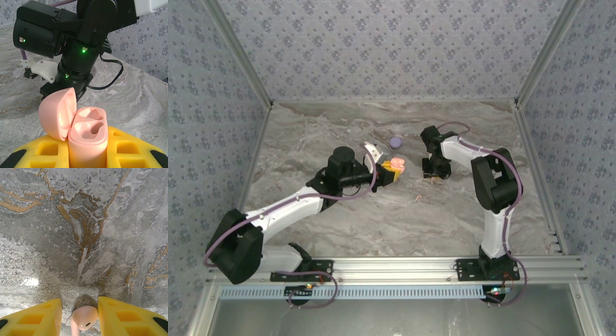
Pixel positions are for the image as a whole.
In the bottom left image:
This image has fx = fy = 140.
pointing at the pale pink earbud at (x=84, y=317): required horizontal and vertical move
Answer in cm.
0.3cm to the right / 0.5cm down

